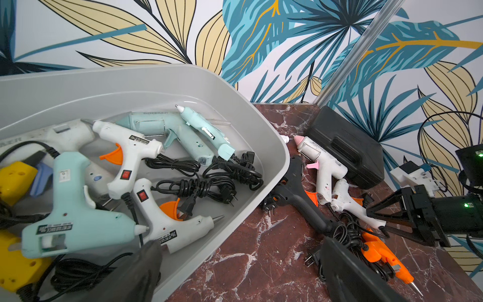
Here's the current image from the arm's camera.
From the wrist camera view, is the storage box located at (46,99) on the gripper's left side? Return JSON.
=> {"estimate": true}
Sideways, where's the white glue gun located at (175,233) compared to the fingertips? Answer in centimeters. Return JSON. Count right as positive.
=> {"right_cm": -9.4}
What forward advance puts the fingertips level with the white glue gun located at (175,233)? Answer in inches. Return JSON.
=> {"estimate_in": 4.0}
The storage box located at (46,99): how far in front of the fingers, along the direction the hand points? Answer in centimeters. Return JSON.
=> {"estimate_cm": 20.1}
